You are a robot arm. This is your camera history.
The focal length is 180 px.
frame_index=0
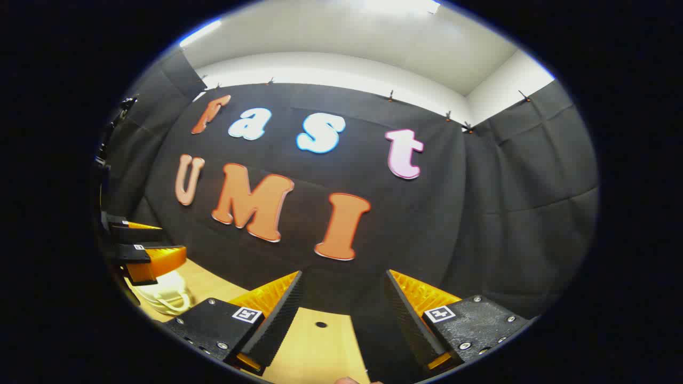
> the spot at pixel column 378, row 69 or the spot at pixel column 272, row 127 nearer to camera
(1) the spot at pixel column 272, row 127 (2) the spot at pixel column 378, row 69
(1) the spot at pixel column 272, row 127
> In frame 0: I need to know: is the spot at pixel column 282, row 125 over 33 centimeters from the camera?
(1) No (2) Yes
(2) Yes
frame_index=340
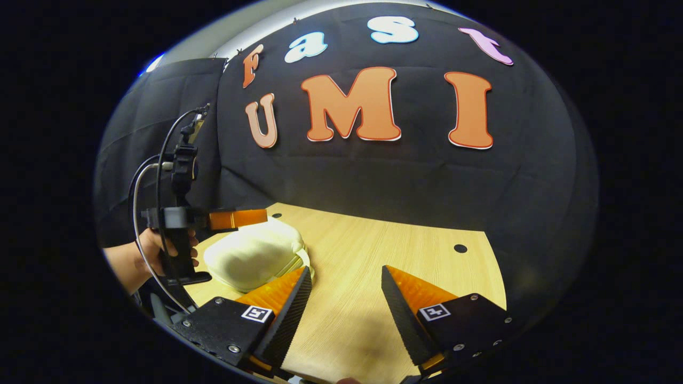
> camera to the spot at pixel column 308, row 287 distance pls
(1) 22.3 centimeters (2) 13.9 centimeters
(2) 13.9 centimeters
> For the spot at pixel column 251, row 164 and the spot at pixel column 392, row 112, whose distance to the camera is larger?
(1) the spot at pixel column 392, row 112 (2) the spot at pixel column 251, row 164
(2) the spot at pixel column 251, row 164
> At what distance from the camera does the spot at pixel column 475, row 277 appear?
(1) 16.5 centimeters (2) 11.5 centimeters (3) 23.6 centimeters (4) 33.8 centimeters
(4) 33.8 centimeters
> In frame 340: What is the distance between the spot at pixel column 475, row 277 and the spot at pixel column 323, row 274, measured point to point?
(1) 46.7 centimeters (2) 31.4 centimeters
(1) 46.7 centimeters
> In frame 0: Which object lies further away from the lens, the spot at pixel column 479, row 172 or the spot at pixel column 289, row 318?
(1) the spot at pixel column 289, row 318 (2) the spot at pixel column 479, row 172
(2) the spot at pixel column 479, row 172
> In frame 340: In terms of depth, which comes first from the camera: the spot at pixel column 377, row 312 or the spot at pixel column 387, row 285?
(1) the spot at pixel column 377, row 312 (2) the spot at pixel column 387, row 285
(2) the spot at pixel column 387, row 285
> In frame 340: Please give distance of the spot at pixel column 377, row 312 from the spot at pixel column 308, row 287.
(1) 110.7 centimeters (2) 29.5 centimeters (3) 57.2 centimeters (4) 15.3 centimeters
(2) 29.5 centimeters
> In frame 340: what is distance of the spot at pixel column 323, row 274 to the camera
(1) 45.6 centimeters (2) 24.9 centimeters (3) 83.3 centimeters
(1) 45.6 centimeters
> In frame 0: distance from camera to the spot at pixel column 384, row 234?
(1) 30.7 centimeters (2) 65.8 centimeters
(2) 65.8 centimeters
